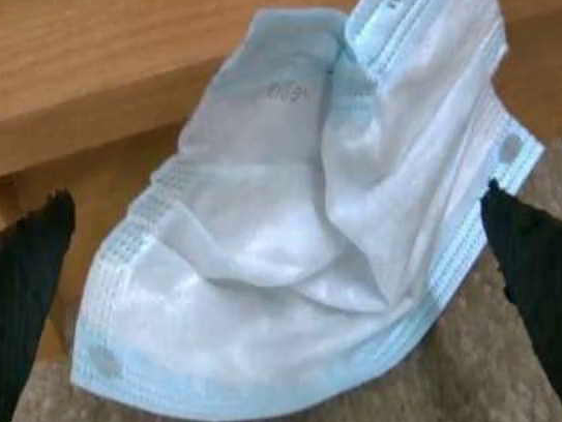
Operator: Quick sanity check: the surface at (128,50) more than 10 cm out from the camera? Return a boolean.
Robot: true
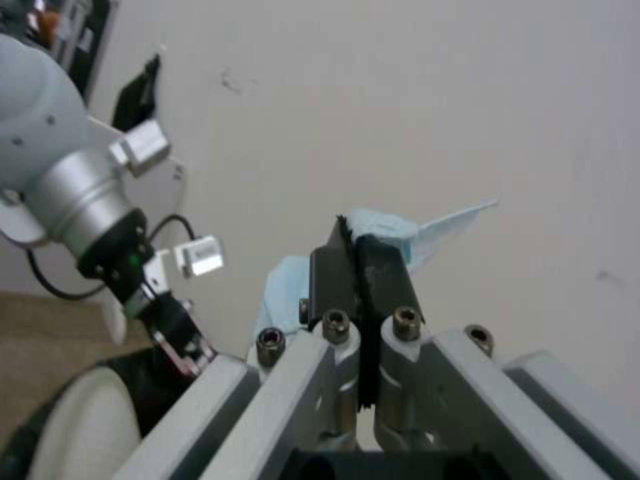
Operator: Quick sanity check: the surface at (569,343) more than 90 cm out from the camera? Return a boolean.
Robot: false
